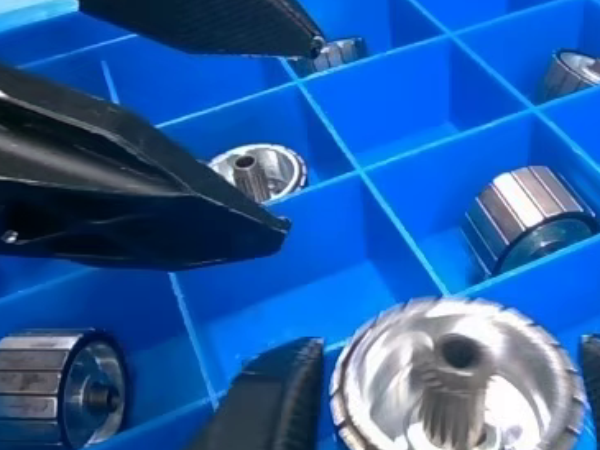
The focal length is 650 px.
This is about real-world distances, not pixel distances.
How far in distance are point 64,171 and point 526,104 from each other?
0.135 meters

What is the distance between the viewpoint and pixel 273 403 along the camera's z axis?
0.080 meters

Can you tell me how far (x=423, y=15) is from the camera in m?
0.220

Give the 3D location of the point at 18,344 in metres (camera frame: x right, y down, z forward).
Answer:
(-0.060, 0.026, 0.146)

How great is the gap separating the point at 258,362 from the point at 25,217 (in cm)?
3.8

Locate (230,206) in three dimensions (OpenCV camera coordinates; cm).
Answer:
(-1.0, -0.3, 10.2)

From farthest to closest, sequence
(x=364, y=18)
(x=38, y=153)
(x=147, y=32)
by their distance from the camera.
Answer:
(x=364, y=18)
(x=147, y=32)
(x=38, y=153)

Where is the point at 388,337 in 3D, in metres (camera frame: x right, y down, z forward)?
(0.013, 0.017, 0.097)

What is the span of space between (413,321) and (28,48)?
16.2cm

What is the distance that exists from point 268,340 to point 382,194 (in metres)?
0.050

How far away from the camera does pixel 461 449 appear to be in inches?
3.35

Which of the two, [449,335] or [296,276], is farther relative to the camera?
[296,276]

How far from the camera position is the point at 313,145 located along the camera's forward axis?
0.653 ft

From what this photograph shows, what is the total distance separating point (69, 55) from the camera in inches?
8.36

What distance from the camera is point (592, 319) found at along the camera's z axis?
0.527 feet

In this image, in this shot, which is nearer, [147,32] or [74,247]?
[74,247]

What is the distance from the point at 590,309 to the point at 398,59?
0.096 metres

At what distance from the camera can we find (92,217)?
9.5cm

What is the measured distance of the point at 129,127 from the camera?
0.097 meters

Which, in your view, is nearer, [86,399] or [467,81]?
[86,399]

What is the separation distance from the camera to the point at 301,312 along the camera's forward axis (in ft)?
0.583

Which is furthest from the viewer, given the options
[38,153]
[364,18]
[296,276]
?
[364,18]

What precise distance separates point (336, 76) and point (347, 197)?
0.047 meters
